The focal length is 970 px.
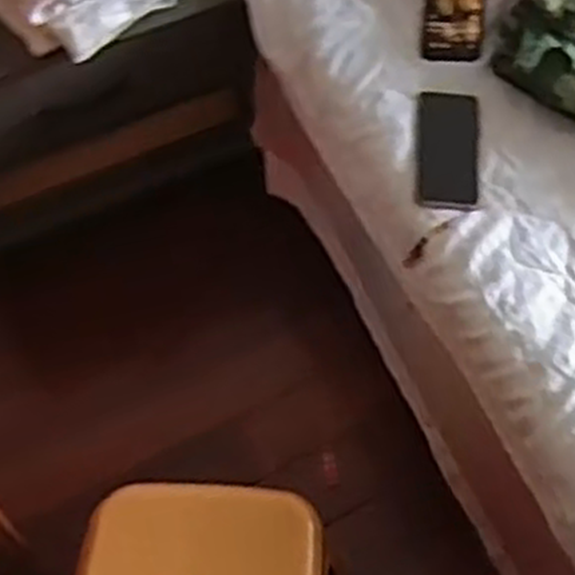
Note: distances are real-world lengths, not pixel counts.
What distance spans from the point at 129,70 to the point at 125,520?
68.6 cm

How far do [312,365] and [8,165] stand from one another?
665 mm

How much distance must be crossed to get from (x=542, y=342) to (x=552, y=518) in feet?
0.569

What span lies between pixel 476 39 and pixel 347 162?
0.230 metres

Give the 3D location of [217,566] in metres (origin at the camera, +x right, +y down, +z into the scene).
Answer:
(-0.070, 0.285, 1.048)

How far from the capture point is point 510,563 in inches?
47.77

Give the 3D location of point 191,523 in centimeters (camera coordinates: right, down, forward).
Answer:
(-9.7, 24.3, 105.5)

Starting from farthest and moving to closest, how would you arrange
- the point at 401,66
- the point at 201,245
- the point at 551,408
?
1. the point at 201,245
2. the point at 401,66
3. the point at 551,408

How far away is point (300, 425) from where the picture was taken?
1.420 meters

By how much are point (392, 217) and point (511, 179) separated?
146 millimetres

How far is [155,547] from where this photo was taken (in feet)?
3.457

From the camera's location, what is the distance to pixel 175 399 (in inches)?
69.08

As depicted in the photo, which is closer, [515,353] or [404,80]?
[515,353]

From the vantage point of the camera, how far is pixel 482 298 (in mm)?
1044

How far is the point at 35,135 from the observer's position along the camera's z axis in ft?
4.628

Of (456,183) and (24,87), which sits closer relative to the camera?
(456,183)

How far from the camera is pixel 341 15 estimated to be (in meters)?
1.226

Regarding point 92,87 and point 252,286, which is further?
point 252,286

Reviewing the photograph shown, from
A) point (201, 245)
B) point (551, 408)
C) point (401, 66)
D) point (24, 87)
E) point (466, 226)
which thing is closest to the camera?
point (551, 408)

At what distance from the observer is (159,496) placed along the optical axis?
42.32 inches

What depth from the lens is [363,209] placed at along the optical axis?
117.8 centimetres

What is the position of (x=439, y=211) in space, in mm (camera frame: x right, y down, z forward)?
(173, -86, 1094)

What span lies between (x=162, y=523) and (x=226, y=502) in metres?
0.069
